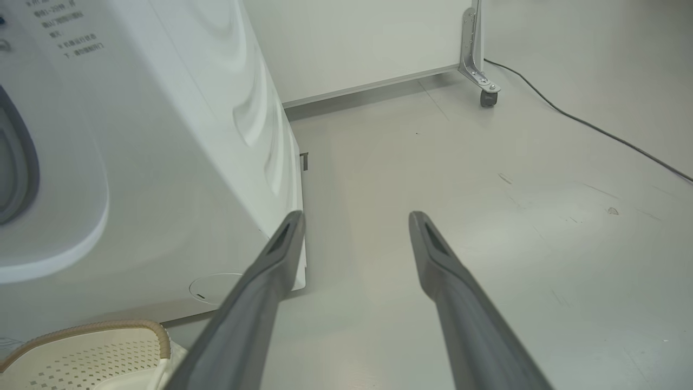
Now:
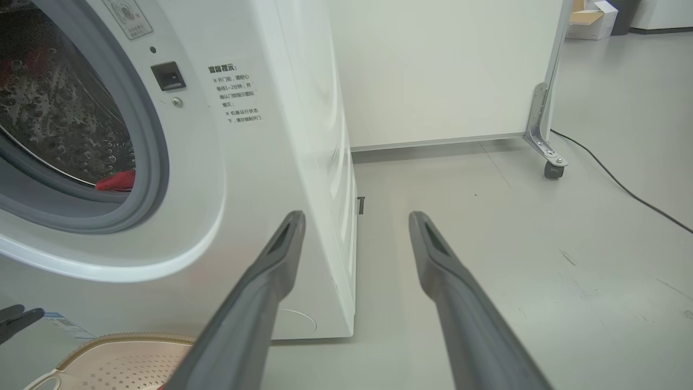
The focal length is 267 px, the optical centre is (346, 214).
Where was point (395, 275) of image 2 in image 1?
[344, 225]
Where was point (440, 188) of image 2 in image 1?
[383, 132]
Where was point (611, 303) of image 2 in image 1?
[545, 214]
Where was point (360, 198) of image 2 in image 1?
[303, 154]
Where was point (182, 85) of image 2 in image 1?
[1, 22]
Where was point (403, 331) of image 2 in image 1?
[355, 275]
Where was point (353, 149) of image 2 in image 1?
[286, 105]
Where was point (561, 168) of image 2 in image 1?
[494, 94]
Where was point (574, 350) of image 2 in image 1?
[513, 261]
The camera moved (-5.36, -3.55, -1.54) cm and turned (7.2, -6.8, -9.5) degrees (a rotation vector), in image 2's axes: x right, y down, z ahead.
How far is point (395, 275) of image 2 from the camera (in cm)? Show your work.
Same point in image 1: (344, 225)
Lens distortion: small
Without the rotation = (344, 225) rotated by (-7.2, 6.8, 9.5) degrees = (371, 261)
Shift in x = 371 - 395 = -24 px
Pixels from centre = 371 - 346 = 25 px
Depth = (focal length × move right - pixels from centre × move ahead) / shift = (267 × (-5.36) - 25 × (-1.54)) / (-24) = (-1431.12 - (-38.5)) / (-24) = -1392.62 / (-24) = 58.0 cm
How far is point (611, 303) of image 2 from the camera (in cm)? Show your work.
Same point in image 1: (545, 214)
Lens distortion: too large to triangulate
Depth by eye ≈ 46.6 cm
